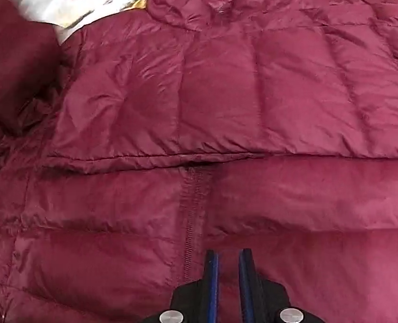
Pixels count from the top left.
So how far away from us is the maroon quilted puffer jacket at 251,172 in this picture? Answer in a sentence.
The camera sees the maroon quilted puffer jacket at 251,172 at a depth of 179 mm.
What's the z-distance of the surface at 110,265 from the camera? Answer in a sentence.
Along the camera's viewing axis, the surface at 110,265 is 179 mm out.
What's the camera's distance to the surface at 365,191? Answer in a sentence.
Seen from the camera, the surface at 365,191 lies at a depth of 150 mm.
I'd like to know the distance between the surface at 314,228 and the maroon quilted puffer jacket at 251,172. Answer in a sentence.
From the surface at 314,228 to the maroon quilted puffer jacket at 251,172 it is 53 mm.
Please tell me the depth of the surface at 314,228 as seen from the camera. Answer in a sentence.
The surface at 314,228 sits 146 mm from the camera.
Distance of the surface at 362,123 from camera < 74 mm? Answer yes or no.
no
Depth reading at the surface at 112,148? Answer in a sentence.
The camera's distance to the surface at 112,148 comes out to 232 mm.
